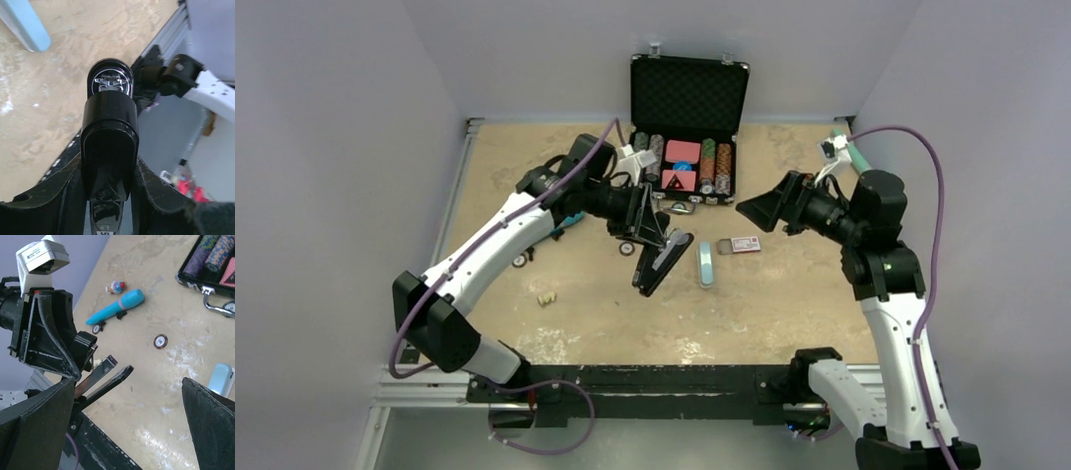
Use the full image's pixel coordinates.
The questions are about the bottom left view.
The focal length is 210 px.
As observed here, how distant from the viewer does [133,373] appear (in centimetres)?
56.8

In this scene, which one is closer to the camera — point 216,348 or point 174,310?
point 216,348

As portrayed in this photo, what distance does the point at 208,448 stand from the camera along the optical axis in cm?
9.5

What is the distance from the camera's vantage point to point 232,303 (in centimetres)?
44.4

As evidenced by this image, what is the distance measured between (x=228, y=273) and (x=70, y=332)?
14.62 inches

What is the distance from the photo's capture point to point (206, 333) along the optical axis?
1.528 ft

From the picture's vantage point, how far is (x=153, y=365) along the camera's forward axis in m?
0.535

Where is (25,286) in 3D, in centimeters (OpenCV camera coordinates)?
(-11.2, -8.1, 26.6)

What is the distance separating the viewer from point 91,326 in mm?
758

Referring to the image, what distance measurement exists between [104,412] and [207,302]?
389 mm

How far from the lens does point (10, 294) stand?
30.3cm

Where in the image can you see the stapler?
(110,378)

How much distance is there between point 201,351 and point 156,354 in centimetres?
11.4

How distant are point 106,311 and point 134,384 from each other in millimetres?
257

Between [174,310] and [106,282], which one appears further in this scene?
[106,282]

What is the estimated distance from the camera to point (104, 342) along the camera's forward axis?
68.6 centimetres

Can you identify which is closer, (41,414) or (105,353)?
(41,414)

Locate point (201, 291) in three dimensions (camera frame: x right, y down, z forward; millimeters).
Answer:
(198, -145, 493)
